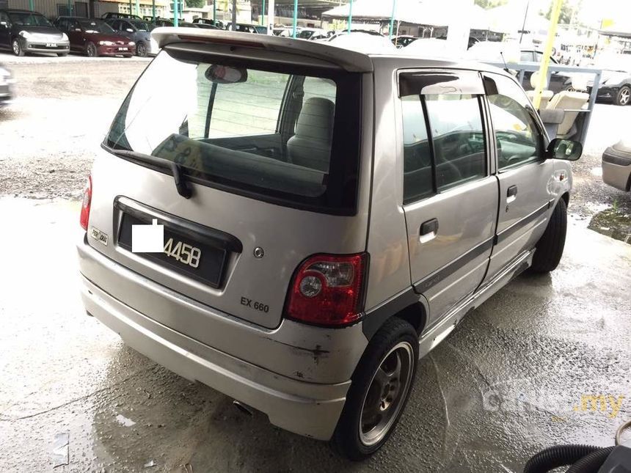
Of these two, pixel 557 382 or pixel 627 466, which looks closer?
pixel 627 466

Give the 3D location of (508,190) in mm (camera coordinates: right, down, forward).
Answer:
(1172, -280, 3143)

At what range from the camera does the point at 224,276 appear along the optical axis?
2033 mm

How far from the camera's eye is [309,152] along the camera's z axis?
205 cm

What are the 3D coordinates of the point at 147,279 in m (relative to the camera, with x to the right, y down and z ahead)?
(-0.73, 0.19, 2.26)

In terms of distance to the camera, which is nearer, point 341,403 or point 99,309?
point 341,403

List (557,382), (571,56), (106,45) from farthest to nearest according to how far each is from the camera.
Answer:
1. (571,56)
2. (106,45)
3. (557,382)

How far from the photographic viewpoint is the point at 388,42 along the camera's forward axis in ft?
73.9

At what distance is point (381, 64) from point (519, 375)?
2.20m

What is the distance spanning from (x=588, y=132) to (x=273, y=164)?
40.7ft

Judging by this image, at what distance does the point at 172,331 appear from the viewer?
222cm

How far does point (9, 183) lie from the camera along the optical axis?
5.79 m

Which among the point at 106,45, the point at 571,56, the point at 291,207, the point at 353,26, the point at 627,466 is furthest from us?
the point at 353,26

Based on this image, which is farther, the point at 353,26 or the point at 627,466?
the point at 353,26

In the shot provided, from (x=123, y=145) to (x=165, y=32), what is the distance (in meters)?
0.55

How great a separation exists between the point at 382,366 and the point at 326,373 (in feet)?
1.70

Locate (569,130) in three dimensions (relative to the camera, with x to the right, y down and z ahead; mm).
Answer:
(4882, -2035, 9984)

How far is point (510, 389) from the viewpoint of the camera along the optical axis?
3104 mm

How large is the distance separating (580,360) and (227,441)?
240 cm

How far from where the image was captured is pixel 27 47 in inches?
715

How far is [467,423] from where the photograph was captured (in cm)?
277

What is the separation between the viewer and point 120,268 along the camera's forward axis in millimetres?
2354

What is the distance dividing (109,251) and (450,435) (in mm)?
1920
